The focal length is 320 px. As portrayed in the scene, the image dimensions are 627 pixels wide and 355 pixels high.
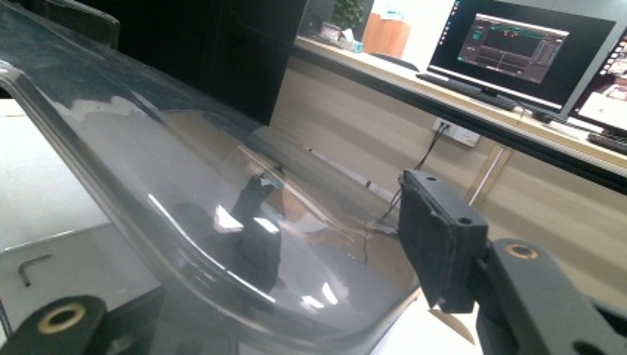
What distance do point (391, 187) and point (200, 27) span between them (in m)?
1.074

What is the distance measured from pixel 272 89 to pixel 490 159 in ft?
2.908

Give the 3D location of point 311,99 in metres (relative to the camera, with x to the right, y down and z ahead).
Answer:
(-0.008, -0.386, 1.615)

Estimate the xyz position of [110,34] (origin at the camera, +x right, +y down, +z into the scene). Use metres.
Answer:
(-0.133, -0.093, 0.209)

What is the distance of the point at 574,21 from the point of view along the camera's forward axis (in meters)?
1.239

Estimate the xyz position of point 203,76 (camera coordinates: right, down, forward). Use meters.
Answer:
(-0.496, -0.455, 1.450)

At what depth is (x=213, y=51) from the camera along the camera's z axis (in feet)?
4.501

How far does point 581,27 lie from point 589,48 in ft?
0.280

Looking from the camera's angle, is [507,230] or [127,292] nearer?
[127,292]

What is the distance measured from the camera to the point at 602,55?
1.209 m

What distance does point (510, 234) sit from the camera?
49.00 inches

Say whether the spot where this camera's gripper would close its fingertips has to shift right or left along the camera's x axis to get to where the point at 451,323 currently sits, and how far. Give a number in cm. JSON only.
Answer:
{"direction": "right", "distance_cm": 12.5}

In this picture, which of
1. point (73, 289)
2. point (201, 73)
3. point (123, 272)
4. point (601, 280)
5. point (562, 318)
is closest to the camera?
point (562, 318)

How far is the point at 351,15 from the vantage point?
3.686m

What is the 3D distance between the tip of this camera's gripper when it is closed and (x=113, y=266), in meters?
0.206

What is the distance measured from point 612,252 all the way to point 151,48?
180.5cm

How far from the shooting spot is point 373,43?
3752 mm

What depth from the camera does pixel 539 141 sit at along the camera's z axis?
32.24 inches

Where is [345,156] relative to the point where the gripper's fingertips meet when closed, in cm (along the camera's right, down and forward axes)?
(14.9, -10.8, 146.6)

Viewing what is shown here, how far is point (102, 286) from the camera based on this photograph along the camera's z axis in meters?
0.218

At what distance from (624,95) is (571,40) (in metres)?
0.281

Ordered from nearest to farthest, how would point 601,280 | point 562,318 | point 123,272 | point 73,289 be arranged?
point 562,318, point 73,289, point 123,272, point 601,280

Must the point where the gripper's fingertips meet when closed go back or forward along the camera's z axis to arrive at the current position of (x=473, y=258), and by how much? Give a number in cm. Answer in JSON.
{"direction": "back", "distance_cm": 4.5}

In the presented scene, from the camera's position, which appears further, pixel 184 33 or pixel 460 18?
pixel 460 18

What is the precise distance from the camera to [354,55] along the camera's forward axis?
5.101ft

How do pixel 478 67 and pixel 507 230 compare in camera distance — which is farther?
pixel 478 67
